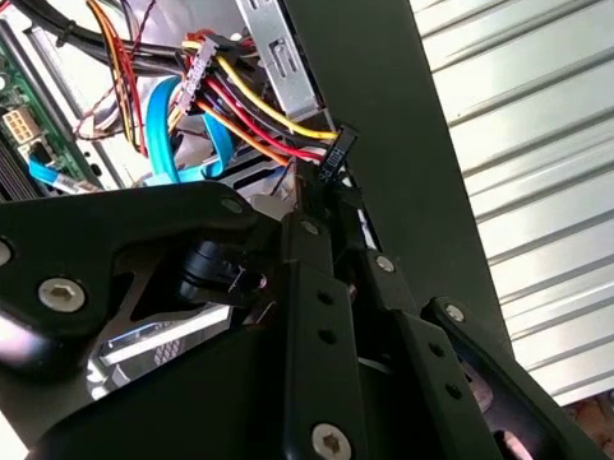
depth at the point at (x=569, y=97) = 35.0 cm
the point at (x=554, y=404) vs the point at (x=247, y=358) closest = the point at (x=247, y=358)
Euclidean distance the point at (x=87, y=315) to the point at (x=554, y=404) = 9.0 cm
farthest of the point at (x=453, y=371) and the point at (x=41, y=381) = the point at (x=453, y=371)
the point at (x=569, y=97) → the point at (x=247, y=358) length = 34.7 cm
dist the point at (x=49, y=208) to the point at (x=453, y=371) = 7.5 cm
